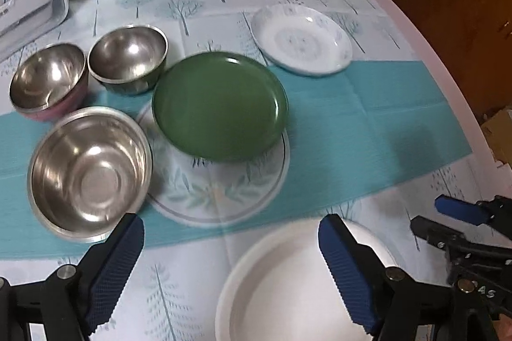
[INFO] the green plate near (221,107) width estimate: 17.5 centimeters
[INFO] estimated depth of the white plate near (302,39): 42.8 centimeters
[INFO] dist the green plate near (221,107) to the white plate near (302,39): 20.4 centimeters
